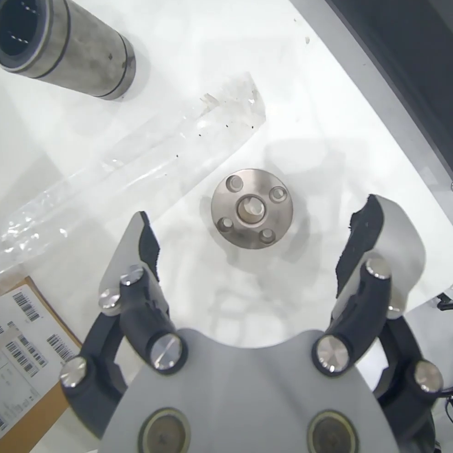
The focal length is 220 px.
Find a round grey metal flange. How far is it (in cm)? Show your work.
Location: (250, 204)
Opposite edges: (211, 209), (292, 209)
Span in the image = 292 - 211 = 81 px
Actual span ≈ 5.5 cm
Depth = focal length · actual span / span in the image = 220 · 5.5 / 81 = 14.9 cm
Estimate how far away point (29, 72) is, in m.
0.11
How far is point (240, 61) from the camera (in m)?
0.15
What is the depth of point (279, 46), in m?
0.14
